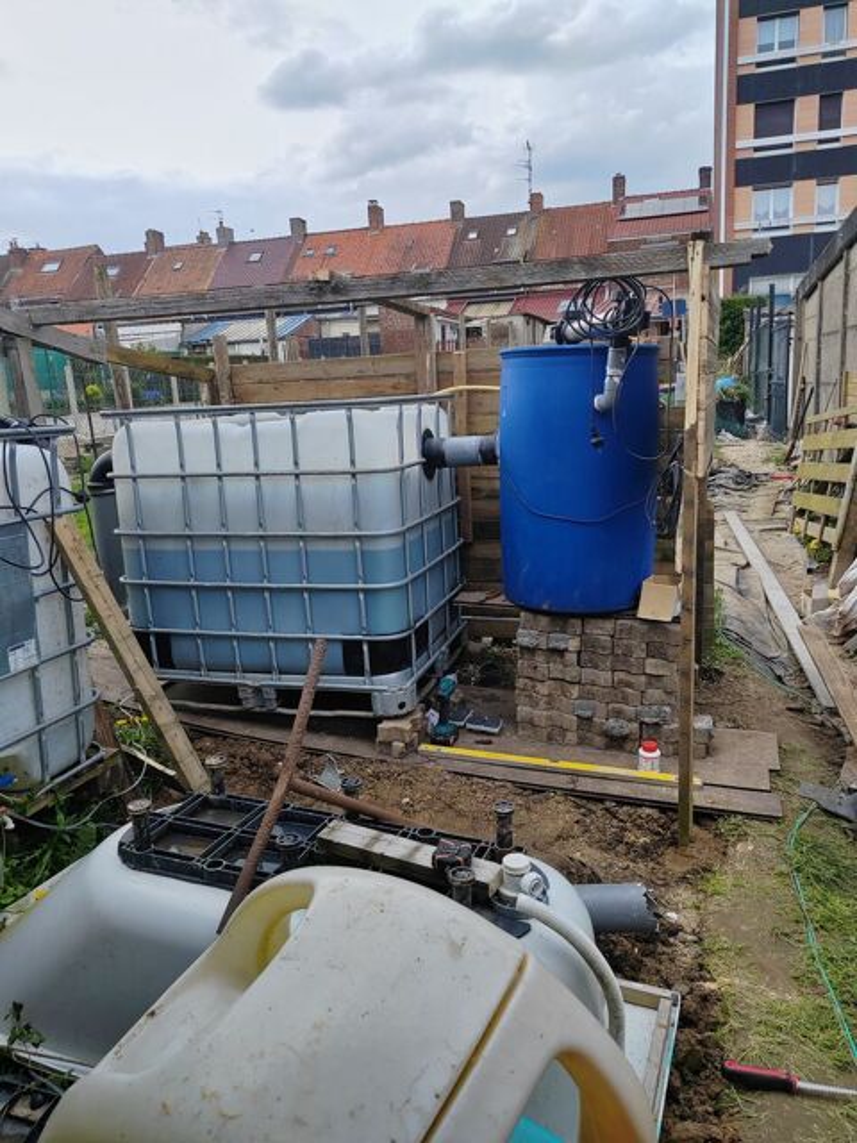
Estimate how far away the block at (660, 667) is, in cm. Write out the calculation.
Endpoints: (644, 666), (677, 670)
Physical span ≈ 11.8 cm
Apparent span = √((677 − 644)² + (670 − 666)²) = 33 px
Focal length ≈ 890 px
Depth = focal length × physical span / apparent span = 890 × 11.8 / 33 = 318.2 cm
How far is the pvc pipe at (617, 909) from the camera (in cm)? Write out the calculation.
Endpoints: (575, 886), (657, 931)
Physical span ≈ 24.0 cm
Apparent span = √((657 − 575)² + (931 − 886)²) = 94 px
Depth = focal length × physical span / apparent span = 890 × 24.0 / 94 = 227.2 cm
